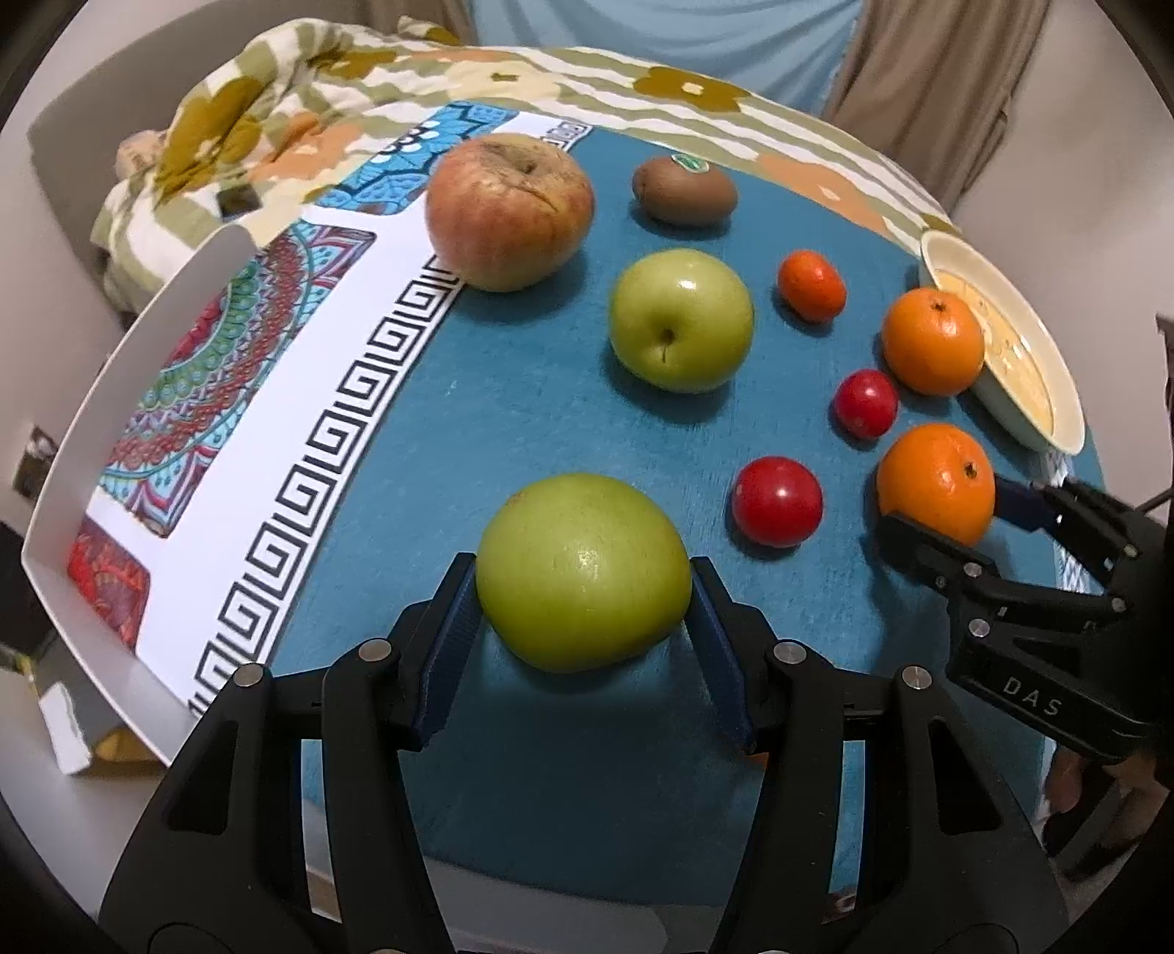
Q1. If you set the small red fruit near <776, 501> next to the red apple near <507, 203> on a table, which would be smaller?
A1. The small red fruit.

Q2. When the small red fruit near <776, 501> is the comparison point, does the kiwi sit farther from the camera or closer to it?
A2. Farther.

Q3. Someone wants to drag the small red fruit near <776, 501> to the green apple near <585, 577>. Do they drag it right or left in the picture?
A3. Left.

